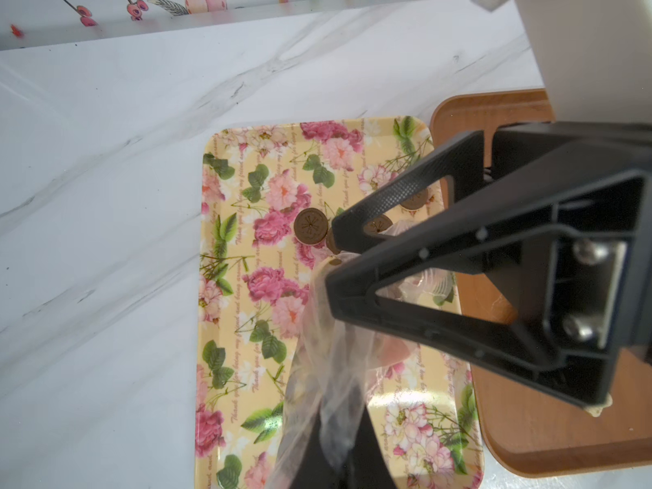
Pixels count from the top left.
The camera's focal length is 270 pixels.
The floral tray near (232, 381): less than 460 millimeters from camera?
Yes.
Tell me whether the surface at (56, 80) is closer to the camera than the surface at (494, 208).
No.
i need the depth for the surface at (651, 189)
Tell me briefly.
Looking through the camera, the surface at (651, 189) is about 49 millimeters away.
